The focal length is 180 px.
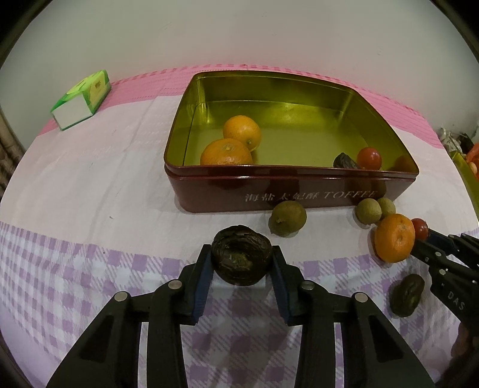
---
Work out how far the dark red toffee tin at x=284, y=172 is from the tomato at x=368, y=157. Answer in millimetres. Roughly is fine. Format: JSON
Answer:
{"result_mm": 122}
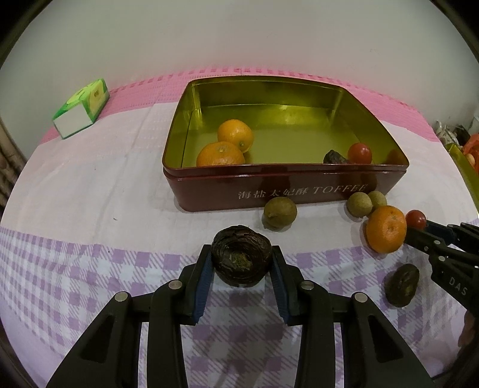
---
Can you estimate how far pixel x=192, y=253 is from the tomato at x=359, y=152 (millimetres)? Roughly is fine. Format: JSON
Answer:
{"result_mm": 193}
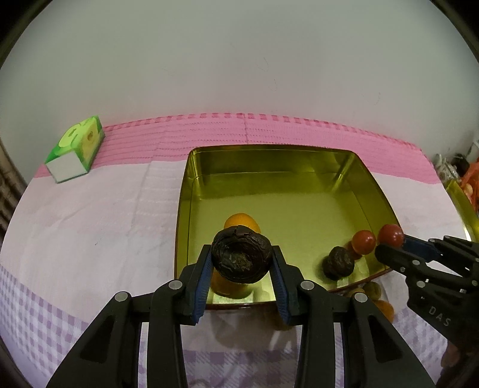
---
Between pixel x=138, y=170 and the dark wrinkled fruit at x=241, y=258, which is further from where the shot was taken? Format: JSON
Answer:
{"result": "pixel x=138, y=170"}
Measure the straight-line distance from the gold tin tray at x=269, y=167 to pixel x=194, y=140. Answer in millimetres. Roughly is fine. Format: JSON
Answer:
{"result_mm": 145}
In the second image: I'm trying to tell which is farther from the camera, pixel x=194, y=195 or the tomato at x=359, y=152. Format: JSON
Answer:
{"result": "tomato at x=359, y=152"}
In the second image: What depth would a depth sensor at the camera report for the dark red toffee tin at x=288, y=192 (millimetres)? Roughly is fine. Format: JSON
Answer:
{"result_mm": 141}
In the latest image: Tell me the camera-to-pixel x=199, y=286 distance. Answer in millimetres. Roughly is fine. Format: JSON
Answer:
{"result_mm": 80}
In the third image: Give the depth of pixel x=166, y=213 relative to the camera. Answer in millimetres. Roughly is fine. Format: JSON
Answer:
{"result_mm": 211}
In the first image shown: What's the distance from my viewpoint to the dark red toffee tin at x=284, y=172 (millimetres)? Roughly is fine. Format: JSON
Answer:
{"result_mm": 109}
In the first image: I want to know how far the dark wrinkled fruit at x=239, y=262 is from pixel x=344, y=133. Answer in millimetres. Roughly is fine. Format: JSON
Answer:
{"result_mm": 225}
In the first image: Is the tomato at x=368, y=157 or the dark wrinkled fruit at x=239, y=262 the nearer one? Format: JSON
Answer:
{"result": "dark wrinkled fruit"}
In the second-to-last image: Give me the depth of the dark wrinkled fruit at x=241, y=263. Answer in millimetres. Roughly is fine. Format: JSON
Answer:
{"result_mm": 102}
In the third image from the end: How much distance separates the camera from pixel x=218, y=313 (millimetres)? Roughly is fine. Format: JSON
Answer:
{"result_mm": 105}
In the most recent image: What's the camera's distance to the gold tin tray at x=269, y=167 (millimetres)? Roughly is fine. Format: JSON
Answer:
{"result_mm": 249}
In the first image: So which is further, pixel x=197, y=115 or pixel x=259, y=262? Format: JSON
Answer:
{"result": "pixel x=197, y=115"}
